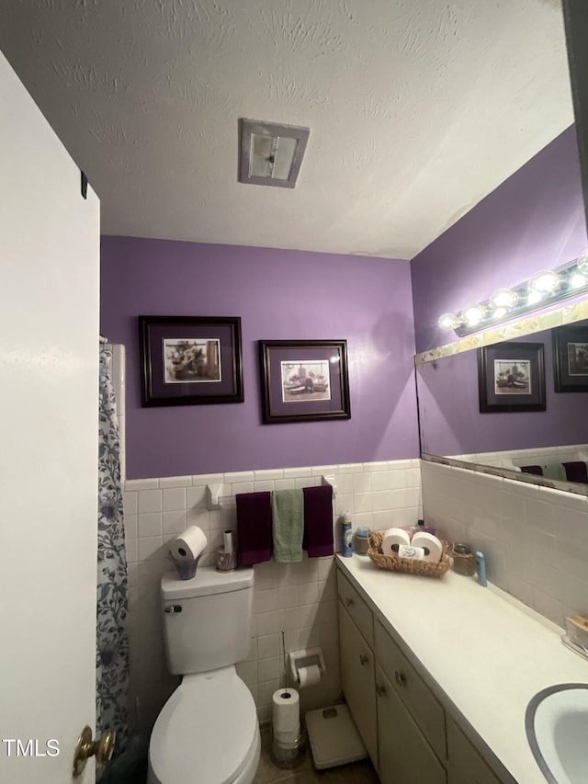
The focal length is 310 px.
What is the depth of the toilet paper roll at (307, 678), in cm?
153.6
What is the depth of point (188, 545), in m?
1.389
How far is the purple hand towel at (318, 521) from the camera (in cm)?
158.1
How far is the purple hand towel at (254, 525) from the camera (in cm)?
152.1
